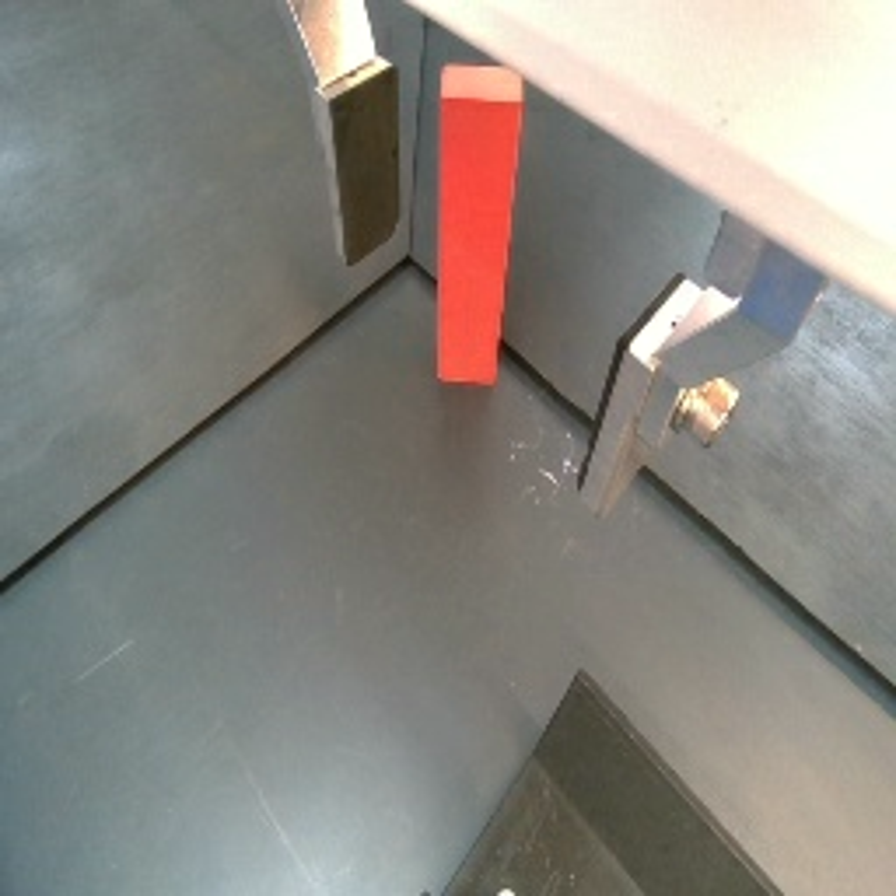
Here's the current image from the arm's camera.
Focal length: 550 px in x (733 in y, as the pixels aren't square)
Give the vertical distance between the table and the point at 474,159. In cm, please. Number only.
12.6

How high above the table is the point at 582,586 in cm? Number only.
0.0

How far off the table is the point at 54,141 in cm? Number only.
11.4

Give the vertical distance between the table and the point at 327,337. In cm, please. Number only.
0.0

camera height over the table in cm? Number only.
28.0

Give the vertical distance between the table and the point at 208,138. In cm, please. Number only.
9.3

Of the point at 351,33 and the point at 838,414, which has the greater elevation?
point at 351,33

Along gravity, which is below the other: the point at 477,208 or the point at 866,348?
point at 866,348

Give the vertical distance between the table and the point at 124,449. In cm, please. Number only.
1.7

